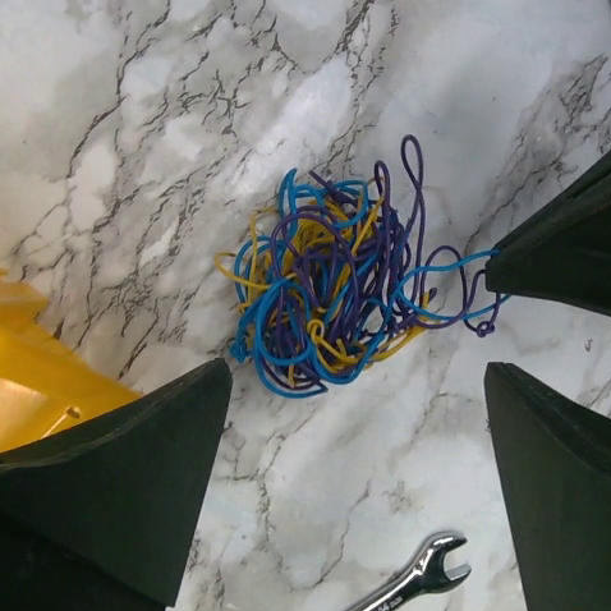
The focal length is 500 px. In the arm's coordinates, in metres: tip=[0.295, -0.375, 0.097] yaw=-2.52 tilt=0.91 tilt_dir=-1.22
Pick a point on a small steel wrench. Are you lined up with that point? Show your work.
Small steel wrench: at (425, 575)
Where the gripper would land, going straight down: (323, 359)
Gap right in the image ≈ 0.058 m
Gap up in the image ≈ -0.112 m
Image right, in the arm's axes = (cos(yaw), sin(yaw)) = (cos(-2.52), sin(-2.52)) = (-0.813, -0.582)
Image up, in the arm's axes = (-sin(yaw), cos(yaw)) = (0.582, -0.813)
Move = gap right * image right + gap up * image up = 0.058 * (-0.813, -0.582) + (-0.112) * (0.582, -0.813) = (-0.112, 0.057) m
Goal = tip + move = (0.295, -0.375) + (-0.112, 0.057) = (0.183, -0.318) m
Distance to move = sqrt((-0.112)^2 + 0.057^2) = 0.126 m
Lined up (within 0.02 m)? 0.126 >= 0.02, so no
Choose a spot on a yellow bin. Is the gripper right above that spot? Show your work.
Yellow bin: at (24, 367)
Where the gripper would land, going straight down: (323, 359)
Gap right in the image ≈ -0.087 m
Gap up in the image ≈ 0.006 m
Image right, in the arm's axes = (cos(yaw), sin(yaw)) = (cos(-2.52), sin(-2.52)) = (-0.813, -0.582)
Image up, in the arm's axes = (-sin(yaw), cos(yaw)) = (0.582, -0.813)
Move = gap right * image right + gap up * image up = -0.087 * (-0.813, -0.582) + 0.006 * (0.582, -0.813) = (0.074, 0.046) m
Goal = tip + move = (0.295, -0.375) + (0.074, 0.046) = (0.369, -0.329) m
Distance to move = sqrt(0.074^2 + 0.046^2) = 0.087 m
Lined up (within 0.02 m)? 0.087 >= 0.02, so no
